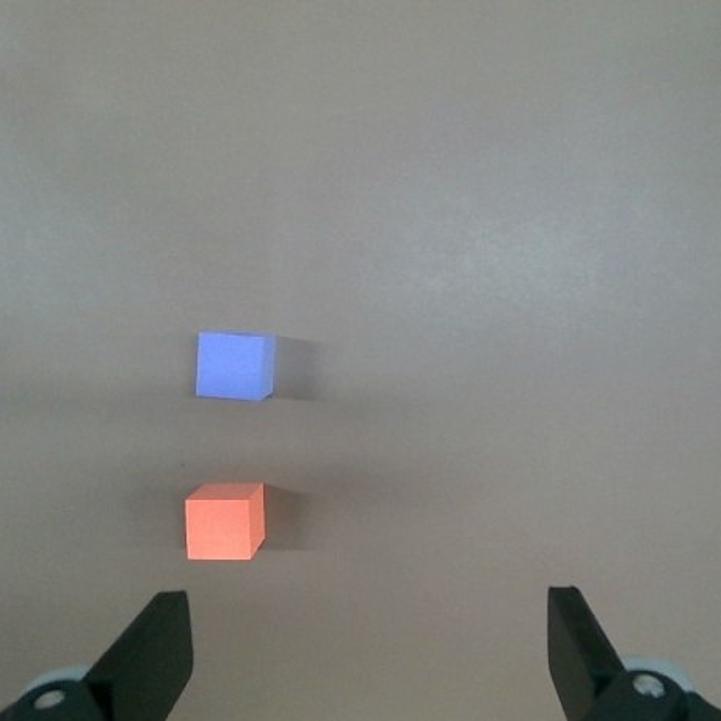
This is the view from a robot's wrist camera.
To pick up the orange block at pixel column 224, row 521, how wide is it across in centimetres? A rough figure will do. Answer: about 8 cm
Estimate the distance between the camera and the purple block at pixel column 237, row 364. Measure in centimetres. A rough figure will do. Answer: about 56 cm
